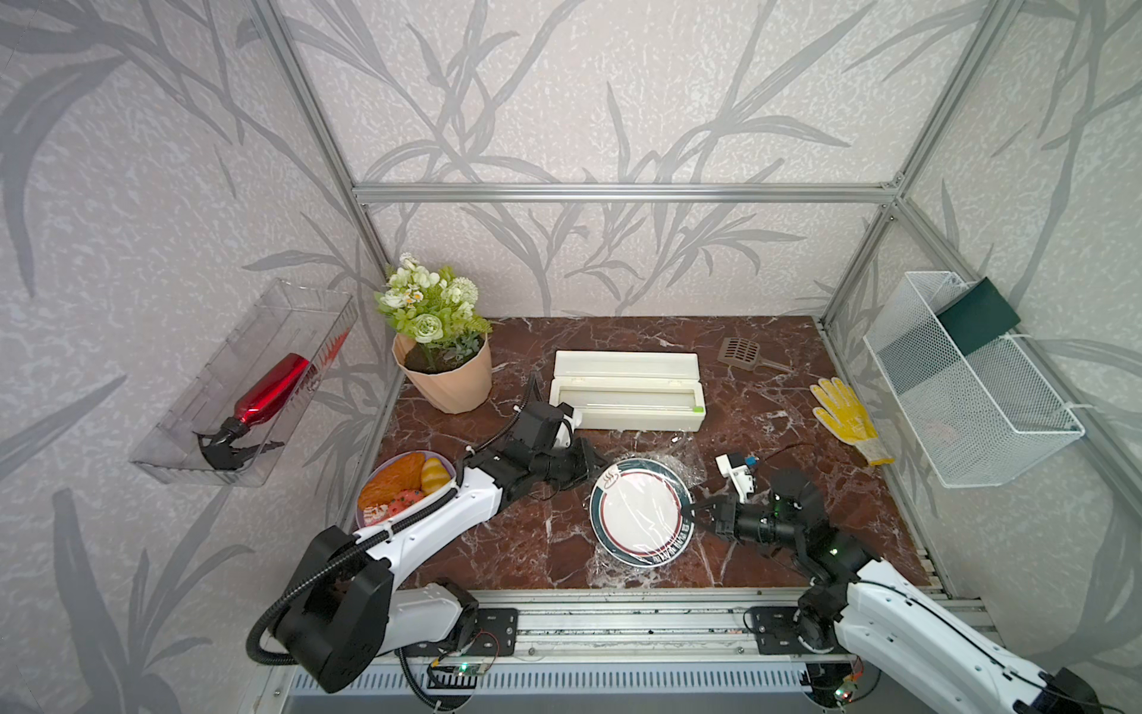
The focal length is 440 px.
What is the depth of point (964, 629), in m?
0.489
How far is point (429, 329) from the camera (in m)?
0.831
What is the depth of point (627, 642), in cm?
74.2
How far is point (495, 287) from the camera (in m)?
1.190
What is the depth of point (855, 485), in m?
0.930
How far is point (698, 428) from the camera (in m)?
0.997
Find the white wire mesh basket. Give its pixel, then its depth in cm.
(995, 420), 61.3 cm
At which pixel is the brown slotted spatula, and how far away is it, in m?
(744, 354), 1.122 m
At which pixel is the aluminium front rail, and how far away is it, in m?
(601, 625), 0.763 m
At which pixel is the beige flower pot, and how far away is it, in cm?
(464, 388), 91.7 cm
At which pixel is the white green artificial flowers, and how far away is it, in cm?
(431, 311), 85.6 cm
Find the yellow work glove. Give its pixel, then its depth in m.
(846, 417), 1.024 m
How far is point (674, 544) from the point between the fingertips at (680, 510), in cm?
5.7
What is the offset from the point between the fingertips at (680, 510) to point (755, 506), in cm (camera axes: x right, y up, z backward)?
10.7, 2.7, 6.2
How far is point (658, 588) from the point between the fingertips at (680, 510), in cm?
16.5
